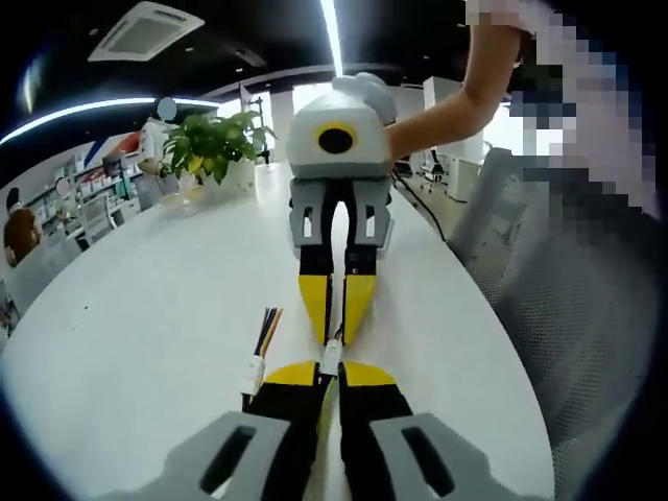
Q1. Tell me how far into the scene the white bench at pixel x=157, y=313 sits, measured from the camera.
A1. Around 20.0 centimetres.

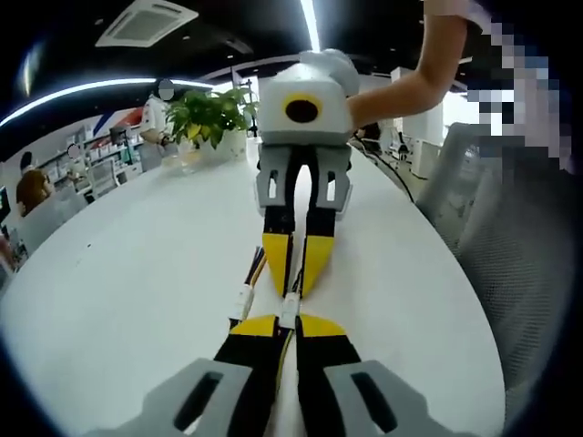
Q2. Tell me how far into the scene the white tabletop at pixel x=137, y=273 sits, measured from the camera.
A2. Around 17.1 centimetres.

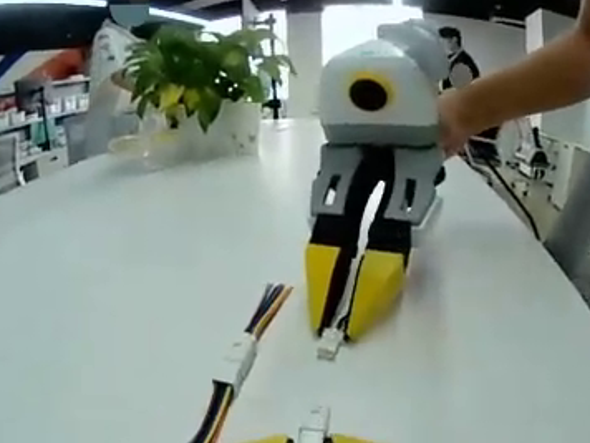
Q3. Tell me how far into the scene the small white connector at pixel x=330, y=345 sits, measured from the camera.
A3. Around 16.5 centimetres.

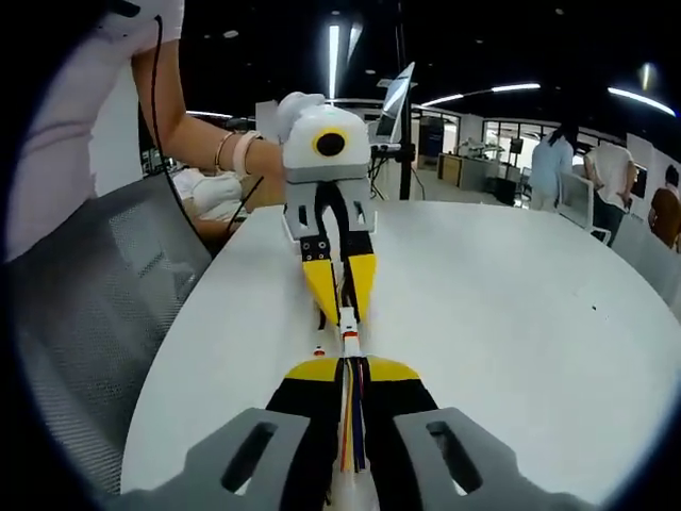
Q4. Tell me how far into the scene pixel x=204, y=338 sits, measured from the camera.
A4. Around 18.7 centimetres.

